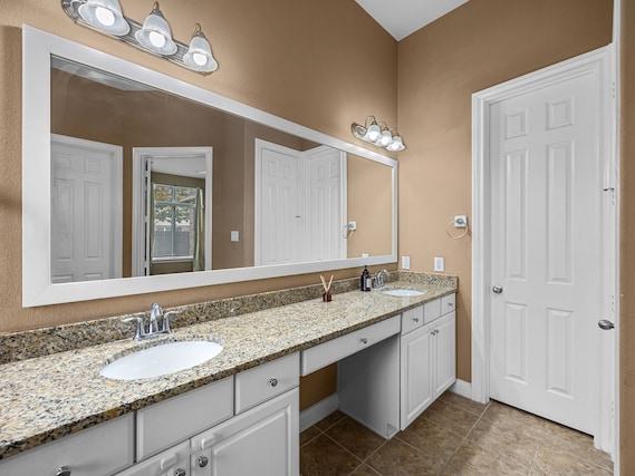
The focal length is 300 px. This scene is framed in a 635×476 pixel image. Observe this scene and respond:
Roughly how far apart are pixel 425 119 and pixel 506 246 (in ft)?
4.02

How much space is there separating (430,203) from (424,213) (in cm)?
9

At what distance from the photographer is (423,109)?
2.62m

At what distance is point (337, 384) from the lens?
216 cm

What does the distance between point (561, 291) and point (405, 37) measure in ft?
7.99

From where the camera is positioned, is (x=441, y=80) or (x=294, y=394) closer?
(x=294, y=394)

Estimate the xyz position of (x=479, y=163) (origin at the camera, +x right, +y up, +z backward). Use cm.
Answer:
(120, 56, -228)

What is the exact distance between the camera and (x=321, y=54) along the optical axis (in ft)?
6.82

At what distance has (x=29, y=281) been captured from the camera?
0.97 m

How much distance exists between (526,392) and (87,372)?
2.62m

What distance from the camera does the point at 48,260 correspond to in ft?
3.32

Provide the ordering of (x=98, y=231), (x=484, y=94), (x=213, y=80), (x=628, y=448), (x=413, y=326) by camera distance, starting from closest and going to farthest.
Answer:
(x=628, y=448), (x=98, y=231), (x=213, y=80), (x=413, y=326), (x=484, y=94)

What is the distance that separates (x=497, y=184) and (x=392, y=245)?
0.91 m

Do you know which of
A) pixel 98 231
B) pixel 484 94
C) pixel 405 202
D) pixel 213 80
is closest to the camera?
pixel 98 231

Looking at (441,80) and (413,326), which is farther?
(441,80)

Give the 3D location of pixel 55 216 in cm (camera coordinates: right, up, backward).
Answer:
(-96, 8, -104)

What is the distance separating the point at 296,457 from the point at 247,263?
0.91 metres

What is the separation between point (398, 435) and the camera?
1903mm

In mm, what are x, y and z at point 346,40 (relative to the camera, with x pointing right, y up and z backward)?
(213, 1496, -2263)

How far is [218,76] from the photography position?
4.91 feet

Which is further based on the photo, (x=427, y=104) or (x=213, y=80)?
(x=427, y=104)

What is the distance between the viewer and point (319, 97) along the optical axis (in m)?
2.07

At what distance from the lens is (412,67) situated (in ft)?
8.88
